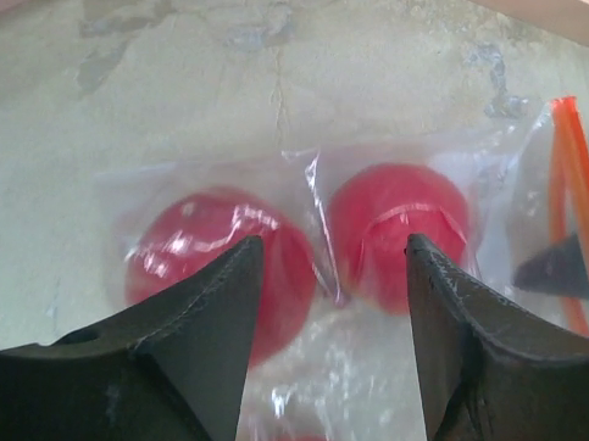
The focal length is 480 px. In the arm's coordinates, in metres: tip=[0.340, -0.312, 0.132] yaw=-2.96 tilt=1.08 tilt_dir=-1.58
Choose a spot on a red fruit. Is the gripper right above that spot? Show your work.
Red fruit: at (390, 202)
Where the gripper would land: (272, 254)
Error right in the image ≈ 0.041 m
Error up in the image ≈ 0.022 m
Image right, in the arm's axes = (cos(yaw), sin(yaw)) = (cos(-2.96), sin(-2.96)) = (-0.984, -0.181)
Image up, in the arm's axes = (-sin(yaw), cos(yaw)) = (0.181, -0.984)
Move = error right × image right + error up × image up = 0.041 × (-0.984, -0.181) + 0.022 × (0.181, -0.984) = (-0.036, -0.029) m
Target = tip + move = (0.340, -0.312) + (-0.036, -0.029) = (0.304, -0.341) m
Length of the move = √((-0.036)² + (-0.029)²) = 0.046 m
Lined up (within 0.02 m)? 0.046 ≥ 0.02, so no
